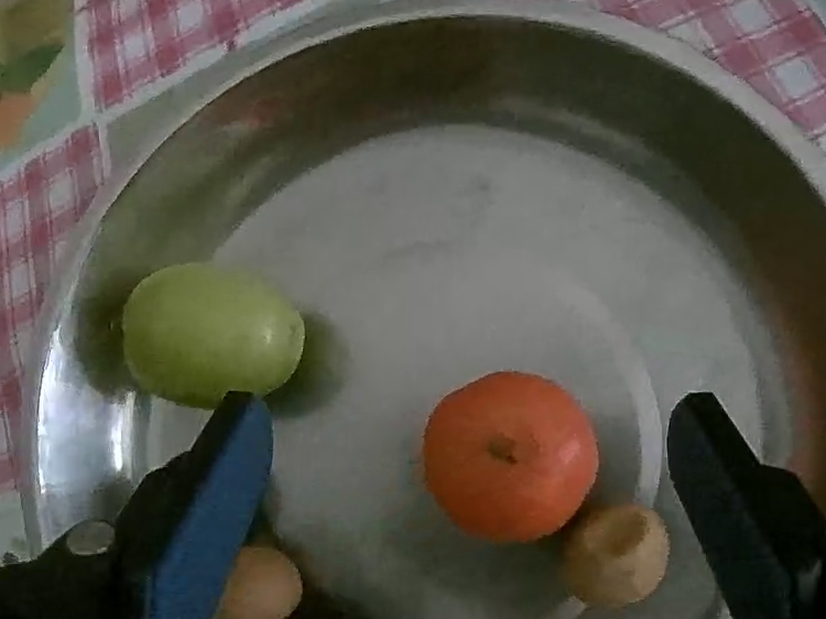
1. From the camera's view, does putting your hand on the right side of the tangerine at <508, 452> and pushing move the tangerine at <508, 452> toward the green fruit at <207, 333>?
Yes
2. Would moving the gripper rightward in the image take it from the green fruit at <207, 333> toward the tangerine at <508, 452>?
Yes
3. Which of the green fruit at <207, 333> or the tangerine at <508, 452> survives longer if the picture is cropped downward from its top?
The tangerine
